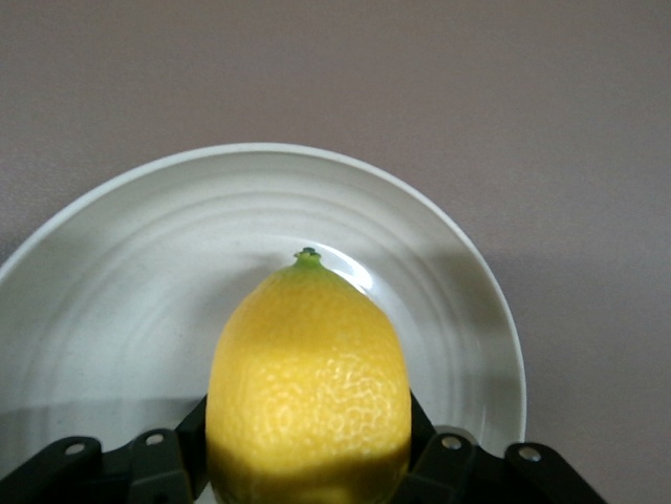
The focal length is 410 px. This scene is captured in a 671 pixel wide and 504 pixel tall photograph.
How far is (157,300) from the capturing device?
14.1cm

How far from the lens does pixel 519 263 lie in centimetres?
19.4

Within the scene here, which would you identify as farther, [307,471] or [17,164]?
[17,164]

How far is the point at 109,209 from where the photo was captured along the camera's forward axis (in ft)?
0.412

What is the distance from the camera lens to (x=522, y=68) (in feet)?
0.635

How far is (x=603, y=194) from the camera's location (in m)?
0.207

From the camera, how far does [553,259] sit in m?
0.199

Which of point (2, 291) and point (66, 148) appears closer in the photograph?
point (2, 291)

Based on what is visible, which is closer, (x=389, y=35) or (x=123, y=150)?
(x=123, y=150)

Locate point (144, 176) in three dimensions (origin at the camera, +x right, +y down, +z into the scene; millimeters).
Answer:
(-60, -24, 124)

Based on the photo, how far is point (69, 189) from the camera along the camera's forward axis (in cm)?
14.2

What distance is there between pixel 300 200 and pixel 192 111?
54 mm

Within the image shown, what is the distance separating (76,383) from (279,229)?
8.5 centimetres

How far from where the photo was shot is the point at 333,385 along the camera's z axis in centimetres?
10.4

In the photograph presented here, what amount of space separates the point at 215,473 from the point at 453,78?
0.588ft

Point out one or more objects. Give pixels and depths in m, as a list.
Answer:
- plate (126,284): 0.136 m
- lemon (306,369): 0.104 m

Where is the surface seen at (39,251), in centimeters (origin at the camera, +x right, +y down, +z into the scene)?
(-8.7, -0.1, 11.8)

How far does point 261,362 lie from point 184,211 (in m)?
0.062
